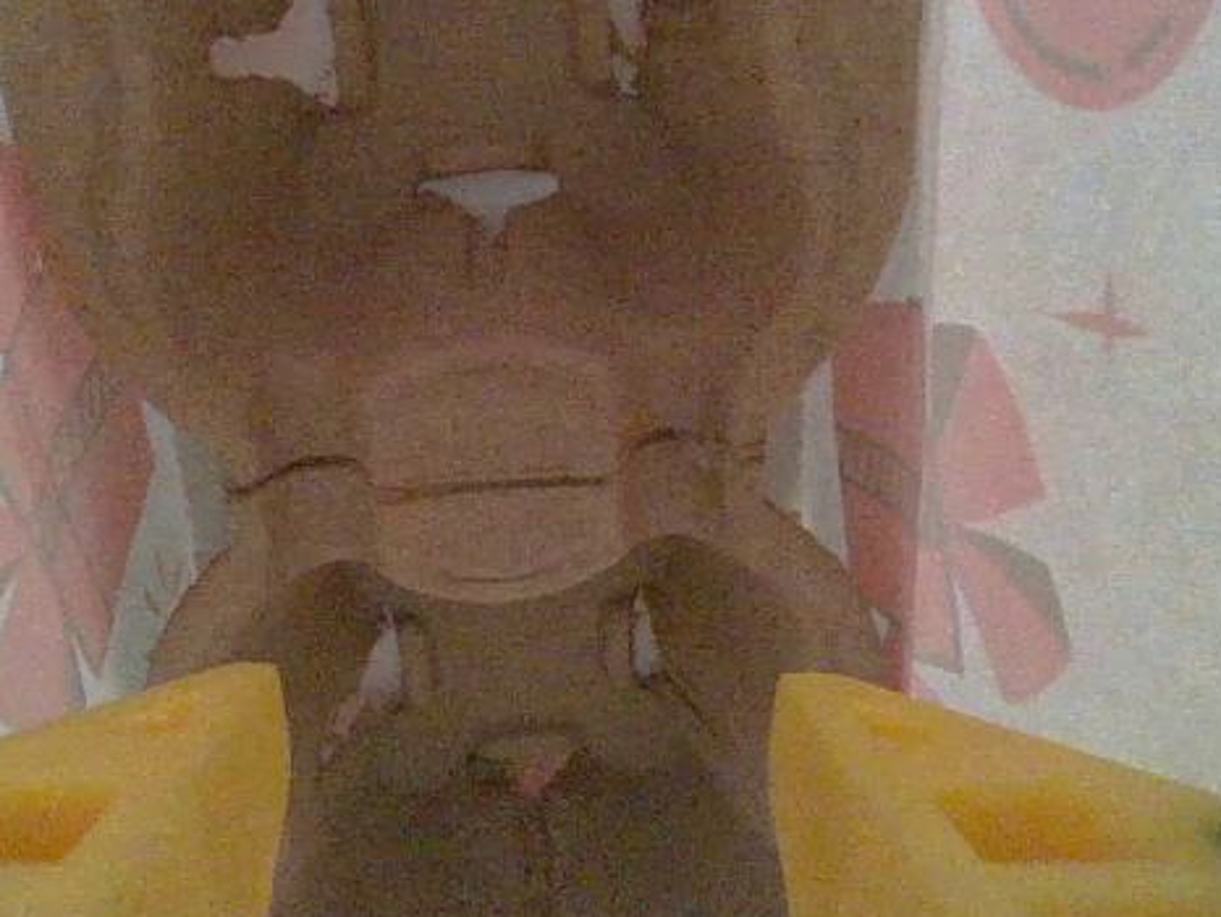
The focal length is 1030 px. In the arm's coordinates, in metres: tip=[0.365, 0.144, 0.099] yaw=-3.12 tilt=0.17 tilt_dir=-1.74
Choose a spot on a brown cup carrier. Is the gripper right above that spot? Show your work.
Brown cup carrier: at (486, 276)
Going straight down, the gripper lands at: (521, 523)
Offset right in the image ≈ -0.004 m
Offset up in the image ≈ 0.029 m
Image right, in the arm's axes = (cos(yaw), sin(yaw)) = (cos(-3.12), sin(-3.12)) = (-1.000, -0.022)
Image up, in the arm's axes = (-sin(yaw), cos(yaw)) = (0.022, -1.000)
Move = offset right × image right + offset up × image up = -0.004 × (-1.000, -0.022) + 0.029 × (0.022, -1.000) = (0.005, -0.029) m
Target = tip + move = (0.365, 0.144) + (0.005, -0.029) = (0.370, 0.115) m
Length of the move = √(0.005² + (-0.029)²) = 0.029 m
Lined up (within 0.02 m)? 0.029 ≥ 0.02, so no
